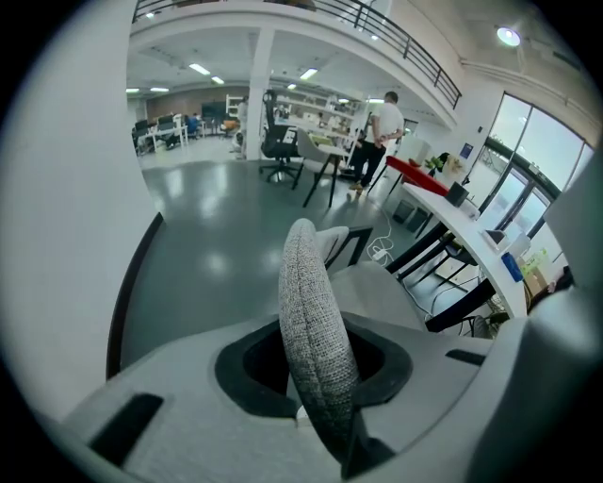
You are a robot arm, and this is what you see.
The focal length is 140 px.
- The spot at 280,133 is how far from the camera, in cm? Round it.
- about 178 cm
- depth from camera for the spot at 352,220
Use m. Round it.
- about 1.56 m
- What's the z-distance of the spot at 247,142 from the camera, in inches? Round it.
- about 80 in
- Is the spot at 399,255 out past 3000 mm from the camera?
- no
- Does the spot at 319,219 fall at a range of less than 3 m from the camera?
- yes
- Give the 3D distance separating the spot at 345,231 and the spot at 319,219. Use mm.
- about 1084 mm
